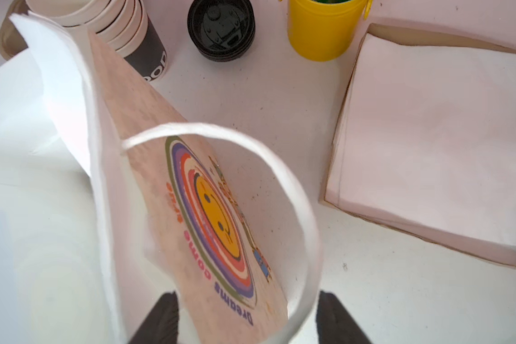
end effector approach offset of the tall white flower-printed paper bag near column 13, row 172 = 108 mm
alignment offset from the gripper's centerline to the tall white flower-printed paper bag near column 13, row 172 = 156 mm left / 23 mm down
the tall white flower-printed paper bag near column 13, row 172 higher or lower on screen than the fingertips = higher
